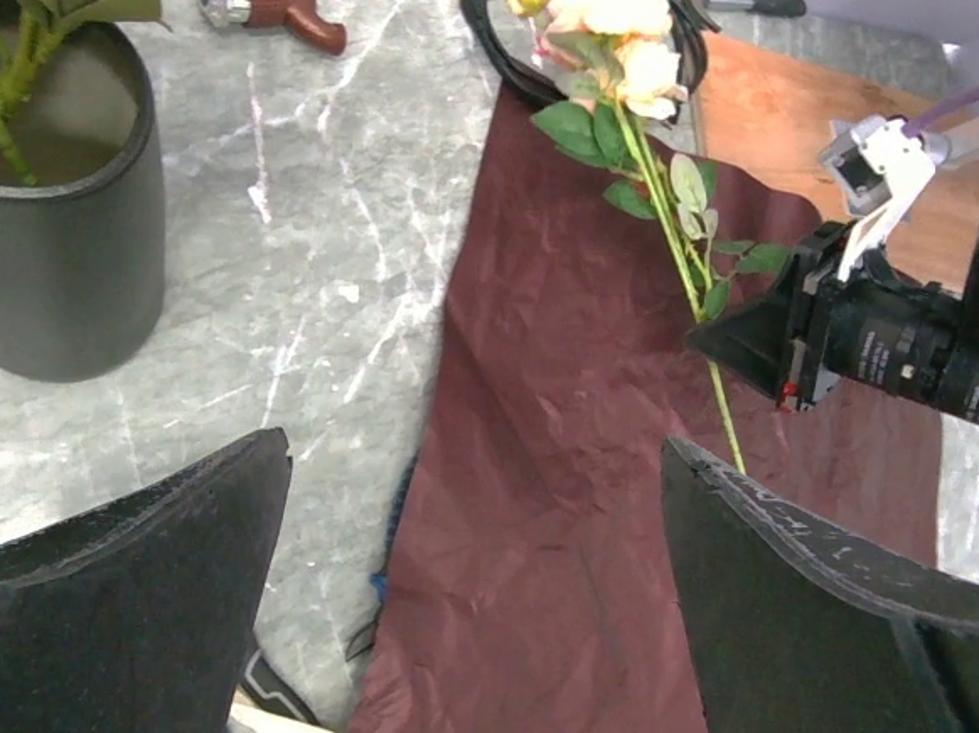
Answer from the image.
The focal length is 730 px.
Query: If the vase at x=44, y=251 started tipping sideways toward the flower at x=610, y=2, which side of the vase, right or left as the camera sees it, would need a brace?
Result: Right.
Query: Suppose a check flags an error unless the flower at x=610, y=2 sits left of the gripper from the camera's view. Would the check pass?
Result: No.
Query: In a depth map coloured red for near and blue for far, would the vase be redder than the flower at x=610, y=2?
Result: Yes.
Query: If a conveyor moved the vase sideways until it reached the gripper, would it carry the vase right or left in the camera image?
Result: Right.
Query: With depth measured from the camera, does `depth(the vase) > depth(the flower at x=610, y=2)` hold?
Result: No.
